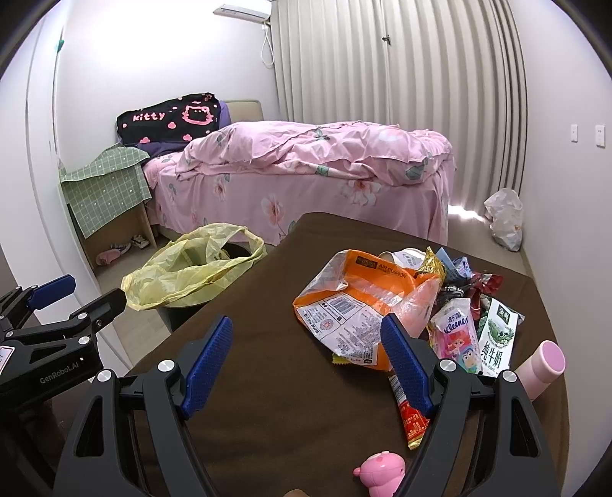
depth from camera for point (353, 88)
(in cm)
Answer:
approx. 192.3 centimetres
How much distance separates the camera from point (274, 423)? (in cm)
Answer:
approx. 16.8 centimetres
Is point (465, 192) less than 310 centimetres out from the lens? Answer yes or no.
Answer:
yes
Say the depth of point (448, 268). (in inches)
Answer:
approx. 12.2 inches
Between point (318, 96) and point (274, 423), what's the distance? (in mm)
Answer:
approx. 2772 millimetres
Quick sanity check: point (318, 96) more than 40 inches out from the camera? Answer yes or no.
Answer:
yes
